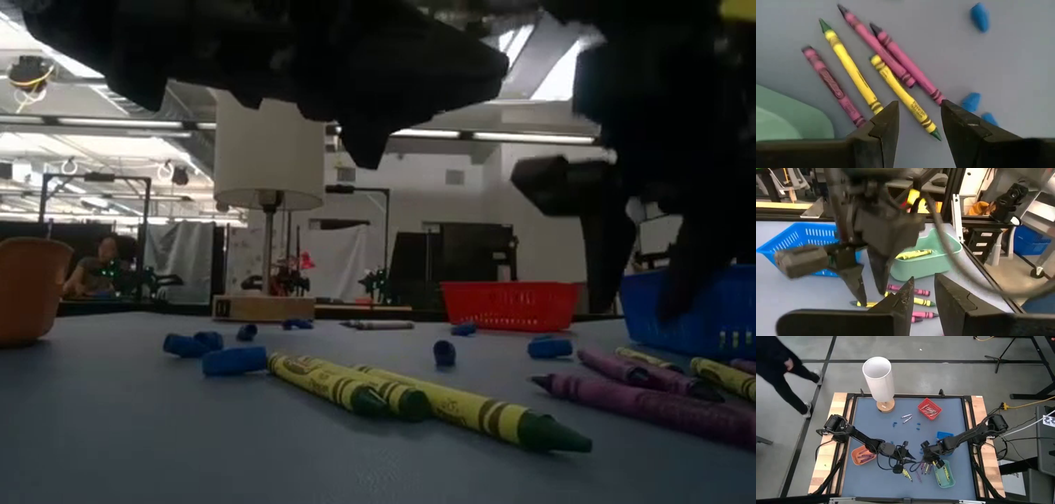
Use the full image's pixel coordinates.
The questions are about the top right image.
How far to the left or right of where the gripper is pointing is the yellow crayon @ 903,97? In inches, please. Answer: left: 0.5
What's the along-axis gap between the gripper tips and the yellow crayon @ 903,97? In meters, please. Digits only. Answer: 0.016
